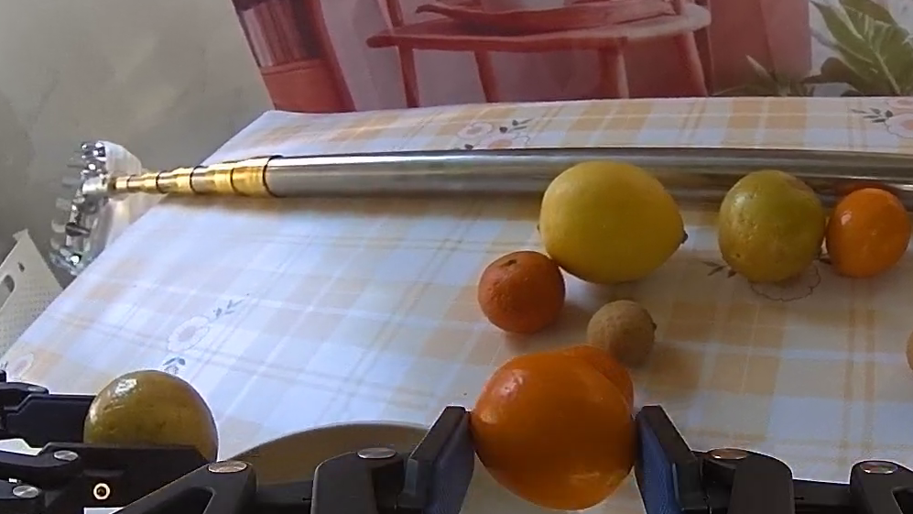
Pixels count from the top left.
- Ignore everything else; how wide is the yellow fruit at (608, 220)? Answer in m.
- 0.059 m
- distance from camera to the yellow fruit at (608, 220)? Answer in m.
- 0.289 m
- What's the depth to the smooth orange at (867, 232)? Answer in m.
- 0.268 m
